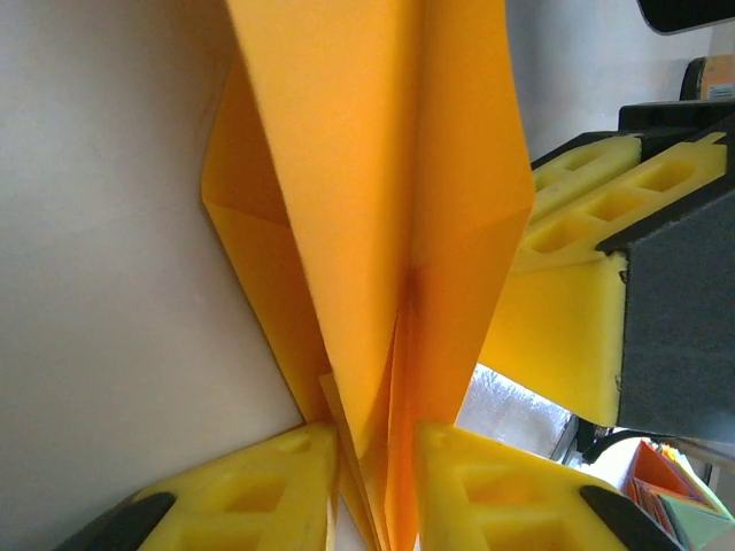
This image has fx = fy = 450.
[INFO] 3D distance between point (346, 101) and point (383, 333) (centimetres): 4
[INFO] range to point (204, 340) (centimetres): 7
[INFO] camera-to-point (383, 333) distance (centimetres): 8
[INFO] point (314, 467) depth (from camera) (centimetres): 7
